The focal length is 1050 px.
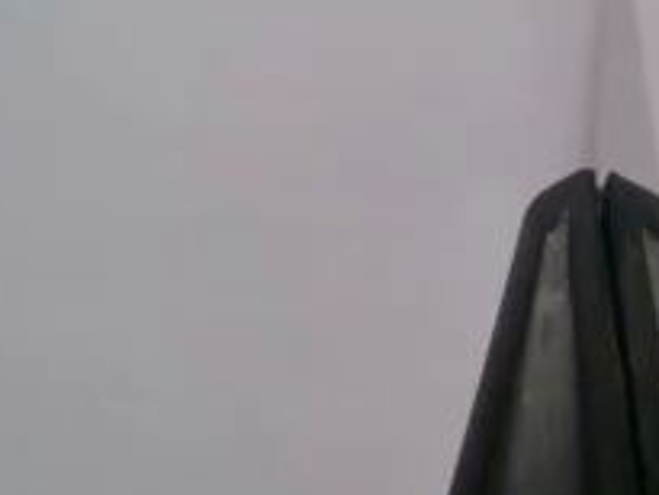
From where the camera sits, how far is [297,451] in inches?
22.84

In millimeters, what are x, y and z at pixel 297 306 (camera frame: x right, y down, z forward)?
(-14, 29, 515)

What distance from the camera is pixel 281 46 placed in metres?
0.433

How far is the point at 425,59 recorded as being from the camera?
426mm

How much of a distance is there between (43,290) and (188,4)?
17.5cm

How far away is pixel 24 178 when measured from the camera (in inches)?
19.40

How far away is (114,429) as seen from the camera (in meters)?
0.588

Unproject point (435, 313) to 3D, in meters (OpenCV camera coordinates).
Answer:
(0.051, 0.032, 0.503)

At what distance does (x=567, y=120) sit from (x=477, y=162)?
44mm

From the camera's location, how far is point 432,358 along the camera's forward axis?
20.58 inches

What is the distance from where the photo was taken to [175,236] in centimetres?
49.9

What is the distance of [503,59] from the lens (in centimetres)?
42.0

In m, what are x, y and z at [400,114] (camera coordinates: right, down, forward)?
(0.030, -0.056, 0.442)

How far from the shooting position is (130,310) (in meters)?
0.532
